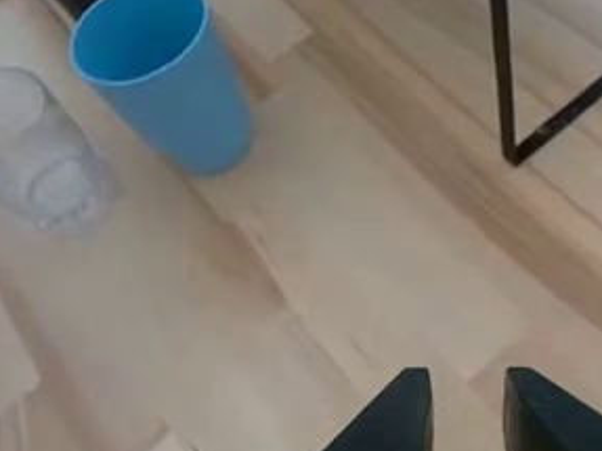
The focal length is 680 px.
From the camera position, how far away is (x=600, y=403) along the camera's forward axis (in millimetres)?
319

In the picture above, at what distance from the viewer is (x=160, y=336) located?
1.360 feet

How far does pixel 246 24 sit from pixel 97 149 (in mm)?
142

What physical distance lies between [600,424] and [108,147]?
0.467 m

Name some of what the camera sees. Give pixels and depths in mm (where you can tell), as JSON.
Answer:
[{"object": "clear mug", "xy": [30, 147]}, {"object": "light-blue cup", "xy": [168, 72], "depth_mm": 379}]

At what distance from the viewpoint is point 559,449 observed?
0.070 meters

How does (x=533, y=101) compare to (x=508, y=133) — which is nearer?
(x=508, y=133)

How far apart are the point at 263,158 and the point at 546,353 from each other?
0.223m

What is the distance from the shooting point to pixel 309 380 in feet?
1.222

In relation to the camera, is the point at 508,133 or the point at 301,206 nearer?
the point at 508,133

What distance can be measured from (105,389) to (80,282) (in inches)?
3.04

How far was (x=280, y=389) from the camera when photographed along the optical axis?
375mm

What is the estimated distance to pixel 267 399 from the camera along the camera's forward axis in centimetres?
37.4

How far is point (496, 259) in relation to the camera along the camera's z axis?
1.234ft

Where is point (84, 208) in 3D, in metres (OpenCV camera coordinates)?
(-0.139, -0.010, 0.483)

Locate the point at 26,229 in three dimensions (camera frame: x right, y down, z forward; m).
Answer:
(-0.178, 0.004, 0.488)

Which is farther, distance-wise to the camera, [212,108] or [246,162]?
[246,162]

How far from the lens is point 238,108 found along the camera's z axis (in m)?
0.441
